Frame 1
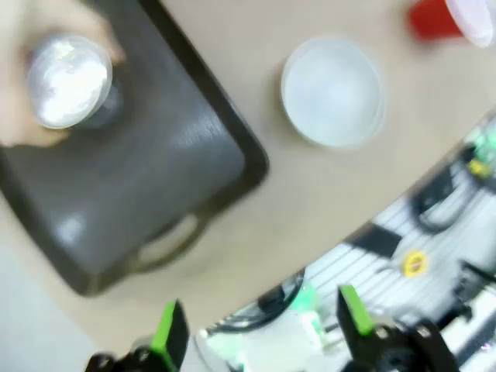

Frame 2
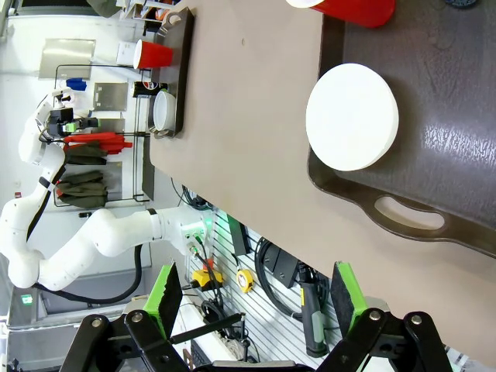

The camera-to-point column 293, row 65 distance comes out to 40.6 cm.
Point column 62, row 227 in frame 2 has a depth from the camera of 371.1 cm.
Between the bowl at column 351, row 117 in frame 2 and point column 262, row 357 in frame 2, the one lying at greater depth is point column 262, row 357 in frame 2.
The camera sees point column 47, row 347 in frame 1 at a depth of 50.0 cm.
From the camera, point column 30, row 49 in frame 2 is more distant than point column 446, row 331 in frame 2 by 234.0 cm.
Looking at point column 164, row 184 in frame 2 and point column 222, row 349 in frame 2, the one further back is point column 164, row 184 in frame 2.
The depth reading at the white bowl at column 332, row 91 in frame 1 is 30.3 cm.
